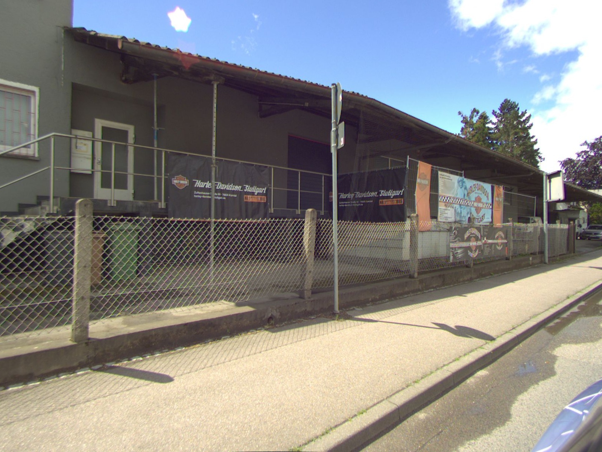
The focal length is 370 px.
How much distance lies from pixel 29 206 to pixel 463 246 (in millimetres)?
9593

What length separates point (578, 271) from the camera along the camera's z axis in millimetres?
11864

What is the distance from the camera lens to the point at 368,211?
1025 centimetres

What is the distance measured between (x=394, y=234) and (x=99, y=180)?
811 centimetres

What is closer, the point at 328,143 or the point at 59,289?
the point at 59,289

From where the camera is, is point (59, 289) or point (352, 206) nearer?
point (59, 289)

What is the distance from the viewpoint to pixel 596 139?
67786 mm

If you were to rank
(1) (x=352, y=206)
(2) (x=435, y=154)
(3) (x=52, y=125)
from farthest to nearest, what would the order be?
(2) (x=435, y=154) → (1) (x=352, y=206) → (3) (x=52, y=125)

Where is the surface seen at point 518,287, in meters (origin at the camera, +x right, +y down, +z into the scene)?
(4.73, 1.30, 8.51)

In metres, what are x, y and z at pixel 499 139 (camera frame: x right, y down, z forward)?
(39.71, -16.62, 77.64)

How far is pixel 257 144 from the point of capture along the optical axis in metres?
11.4

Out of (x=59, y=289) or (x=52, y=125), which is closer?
(x=59, y=289)

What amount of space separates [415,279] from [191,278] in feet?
14.7

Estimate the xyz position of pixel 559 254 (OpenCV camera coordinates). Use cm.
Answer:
(1067, 114, 1623)

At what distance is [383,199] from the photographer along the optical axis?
998cm

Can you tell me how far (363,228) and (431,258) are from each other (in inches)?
79.9

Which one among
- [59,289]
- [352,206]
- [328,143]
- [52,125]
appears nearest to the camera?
[59,289]

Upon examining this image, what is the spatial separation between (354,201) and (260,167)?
2.79 m

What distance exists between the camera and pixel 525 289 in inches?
330

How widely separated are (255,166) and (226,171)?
0.92 meters

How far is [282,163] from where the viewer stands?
39.7 ft

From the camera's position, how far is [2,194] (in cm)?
689

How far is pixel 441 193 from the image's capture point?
10998mm
